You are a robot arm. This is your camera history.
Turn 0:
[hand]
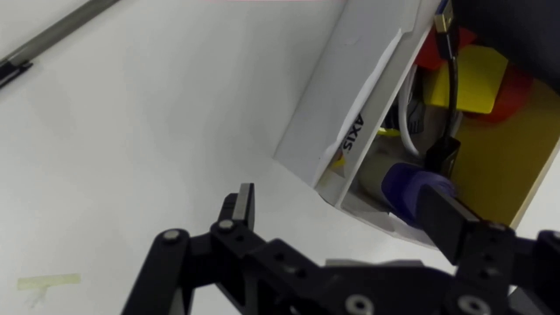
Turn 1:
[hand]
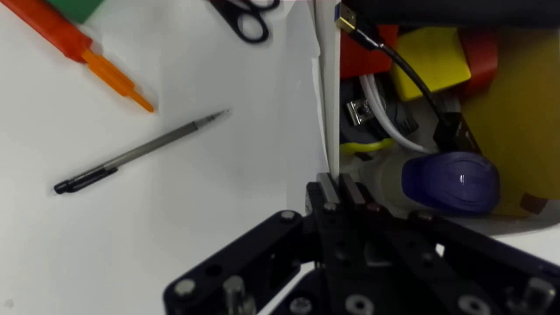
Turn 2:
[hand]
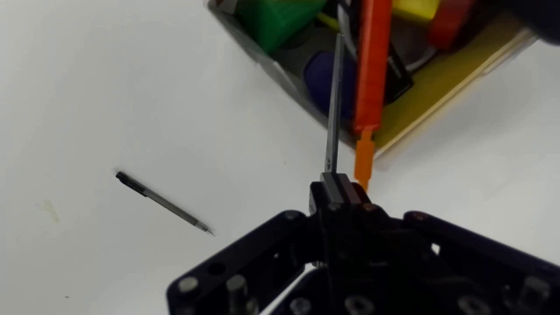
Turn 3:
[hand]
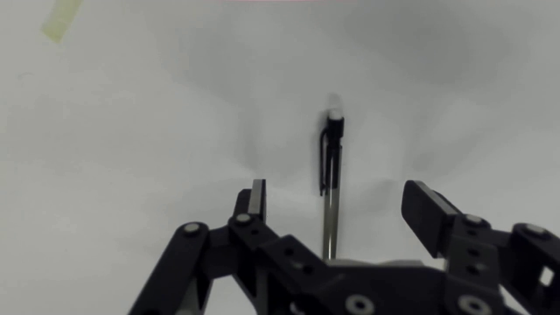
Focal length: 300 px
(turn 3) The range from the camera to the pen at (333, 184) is 0.164 metres.
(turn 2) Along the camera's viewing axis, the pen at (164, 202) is 0.399 metres out.
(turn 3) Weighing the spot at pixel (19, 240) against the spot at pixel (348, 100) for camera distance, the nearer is the spot at pixel (348, 100).
